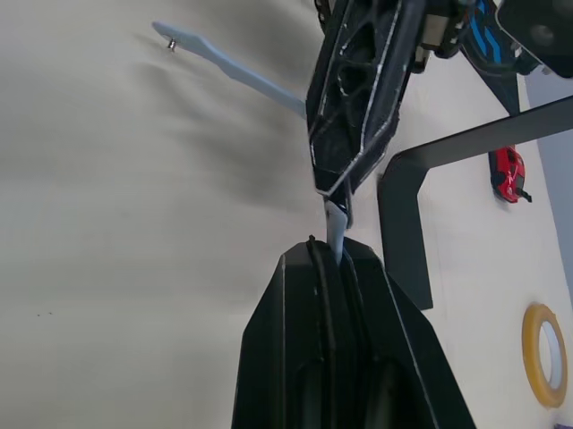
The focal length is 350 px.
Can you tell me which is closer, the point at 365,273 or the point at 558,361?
the point at 365,273

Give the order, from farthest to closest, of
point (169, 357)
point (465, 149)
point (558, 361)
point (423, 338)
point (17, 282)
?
point (558, 361) → point (465, 149) → point (169, 357) → point (17, 282) → point (423, 338)

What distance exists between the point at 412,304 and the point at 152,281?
110mm

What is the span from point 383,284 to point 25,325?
11.7cm

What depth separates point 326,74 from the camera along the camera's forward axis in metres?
0.088

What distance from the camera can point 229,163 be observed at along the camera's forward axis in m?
0.182

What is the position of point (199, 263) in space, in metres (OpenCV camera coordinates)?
(-0.039, 0.024, 0.158)

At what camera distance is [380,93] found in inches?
3.37

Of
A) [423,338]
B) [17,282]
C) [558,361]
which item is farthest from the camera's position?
[558,361]

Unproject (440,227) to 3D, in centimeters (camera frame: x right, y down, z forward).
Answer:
(14.0, 1.5, 31.9)

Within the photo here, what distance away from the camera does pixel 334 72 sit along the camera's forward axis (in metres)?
0.087

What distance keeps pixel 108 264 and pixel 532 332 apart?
0.453m

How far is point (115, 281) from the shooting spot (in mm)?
134

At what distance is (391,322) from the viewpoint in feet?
0.207

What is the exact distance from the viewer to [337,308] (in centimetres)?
6.5

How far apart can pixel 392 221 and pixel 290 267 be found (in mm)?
209

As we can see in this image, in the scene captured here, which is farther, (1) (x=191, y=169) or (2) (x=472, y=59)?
(2) (x=472, y=59)

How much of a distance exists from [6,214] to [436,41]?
0.158 meters

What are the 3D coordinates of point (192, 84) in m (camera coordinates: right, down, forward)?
(-0.048, -0.064, 0.177)

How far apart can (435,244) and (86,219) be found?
0.889ft

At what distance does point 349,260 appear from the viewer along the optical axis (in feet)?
0.248

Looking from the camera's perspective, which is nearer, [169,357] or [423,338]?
[423,338]

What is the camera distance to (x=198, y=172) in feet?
0.553
